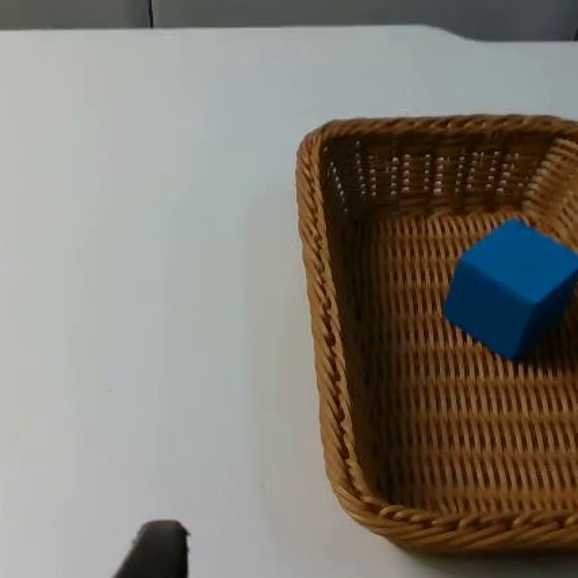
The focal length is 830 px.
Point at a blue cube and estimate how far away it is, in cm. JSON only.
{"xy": [517, 276], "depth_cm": 45.8}
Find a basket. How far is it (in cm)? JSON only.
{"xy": [460, 450], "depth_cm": 45.3}
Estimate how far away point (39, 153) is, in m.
0.647
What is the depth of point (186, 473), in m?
0.457
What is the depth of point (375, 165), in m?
0.556
